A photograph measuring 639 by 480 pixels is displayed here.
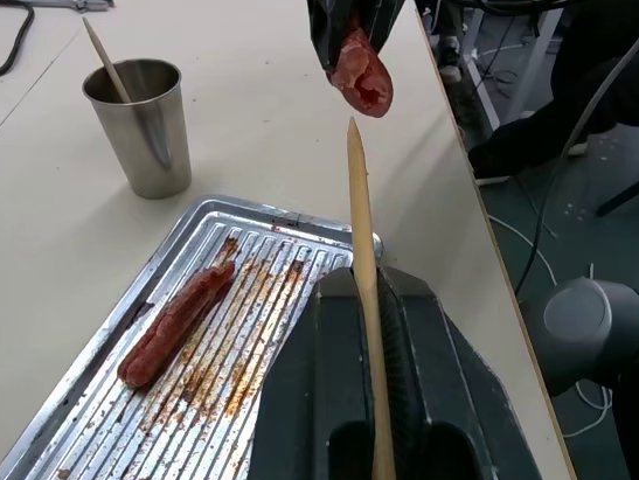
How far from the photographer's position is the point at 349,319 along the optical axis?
0.07 meters

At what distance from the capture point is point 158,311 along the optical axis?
27.6cm

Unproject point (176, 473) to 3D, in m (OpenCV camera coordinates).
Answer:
(-0.068, 0.111, 0.214)

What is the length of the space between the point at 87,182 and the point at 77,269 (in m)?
0.10

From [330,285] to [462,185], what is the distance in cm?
32.4

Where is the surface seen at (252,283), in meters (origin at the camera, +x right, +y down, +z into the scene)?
(-0.044, 0.028, 0.296)

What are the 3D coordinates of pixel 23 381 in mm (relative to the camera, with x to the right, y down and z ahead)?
(-160, 77, 246)

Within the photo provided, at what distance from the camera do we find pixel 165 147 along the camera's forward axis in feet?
1.07

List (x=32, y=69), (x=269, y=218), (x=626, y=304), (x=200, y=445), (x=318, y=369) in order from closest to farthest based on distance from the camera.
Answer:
(x=318, y=369) < (x=200, y=445) < (x=269, y=218) < (x=626, y=304) < (x=32, y=69)

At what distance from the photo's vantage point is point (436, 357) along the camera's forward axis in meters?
0.06

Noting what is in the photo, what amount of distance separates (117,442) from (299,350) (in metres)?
0.20

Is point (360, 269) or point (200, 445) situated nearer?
point (360, 269)

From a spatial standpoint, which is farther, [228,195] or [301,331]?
[228,195]

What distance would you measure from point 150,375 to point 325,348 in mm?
206

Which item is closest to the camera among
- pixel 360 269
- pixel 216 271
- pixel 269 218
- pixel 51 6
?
pixel 360 269

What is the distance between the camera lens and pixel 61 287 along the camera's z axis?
29.1 cm

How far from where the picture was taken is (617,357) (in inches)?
15.88

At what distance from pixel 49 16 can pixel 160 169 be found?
1.317 ft

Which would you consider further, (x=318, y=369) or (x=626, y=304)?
(x=626, y=304)

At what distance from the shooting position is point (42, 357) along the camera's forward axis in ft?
0.84

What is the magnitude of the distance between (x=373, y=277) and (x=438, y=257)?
242 mm

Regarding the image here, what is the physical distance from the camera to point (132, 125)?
0.31m

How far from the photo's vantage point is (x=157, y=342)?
0.814 ft
